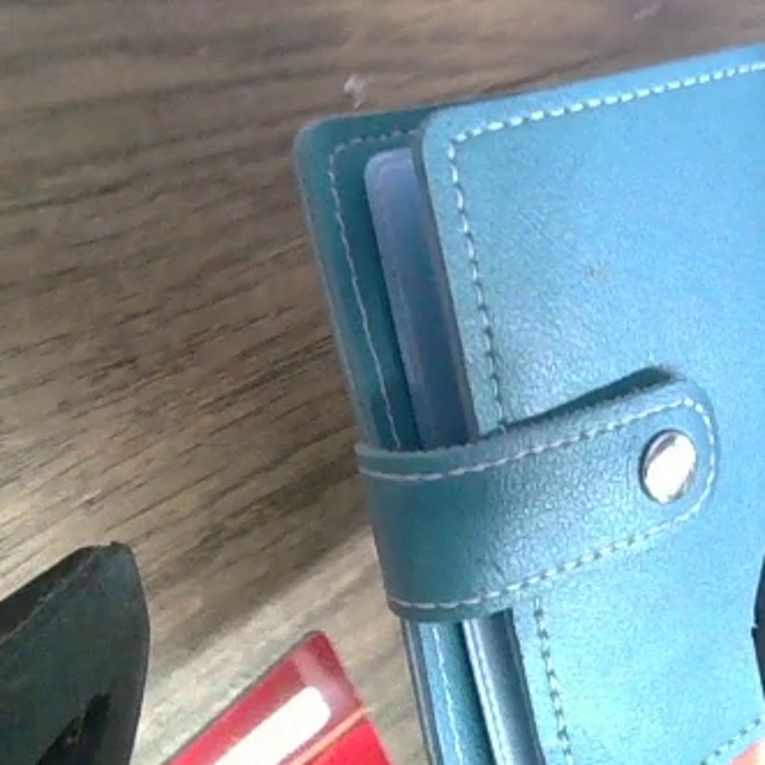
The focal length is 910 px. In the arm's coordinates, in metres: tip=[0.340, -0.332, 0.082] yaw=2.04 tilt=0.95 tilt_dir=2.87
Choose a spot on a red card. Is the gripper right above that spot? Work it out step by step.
Red card: pixel (294, 745)
Where the gripper would land: (141, 549)
Error right in the image: about 0.031 m
Error up in the image: about -0.037 m
Image right, in the arm's axes = (cos(yaw), sin(yaw)) = (cos(2.04), sin(2.04)) = (-0.452, 0.892)
Image up, in the arm's axes = (-sin(yaw), cos(yaw)) = (-0.892, -0.452)
Move = error right * image right + error up * image up = 0.031 * (-0.452, 0.892) + (-0.037) * (-0.892, -0.452) = (0.019, 0.044) m
Target = tip + move = (0.340, -0.332) + (0.019, 0.044) = (0.359, -0.288) m
Length of the move = sqrt(0.019^2 + 0.044^2) = 0.048 m
Lined up (within 0.02 m)? 0.048 >= 0.02, so no
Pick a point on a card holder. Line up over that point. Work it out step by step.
Card holder: pixel (618, 269)
Where the gripper would land: (141, 549)
Error right in the image: about 0.027 m
Error up in the image: about 0.038 m
Image right, in the arm's axes = (cos(yaw), sin(yaw)) = (cos(2.04), sin(2.04)) = (-0.452, 0.892)
Image up, in the arm's axes = (-sin(yaw), cos(yaw)) = (-0.892, -0.452)
Move = error right * image right + error up * image up = 0.027 * (-0.452, 0.892) + 0.038 * (-0.892, -0.452) = (-0.046, 0.007) m
Target = tip + move = (0.340, -0.332) + (-0.046, 0.007) = (0.294, -0.325) m
Length of the move = sqrt((-0.046)^2 + 0.007^2) = 0.047 m
Lined up before the move (within 0.02 m)? 0.047 >= 0.02, so no
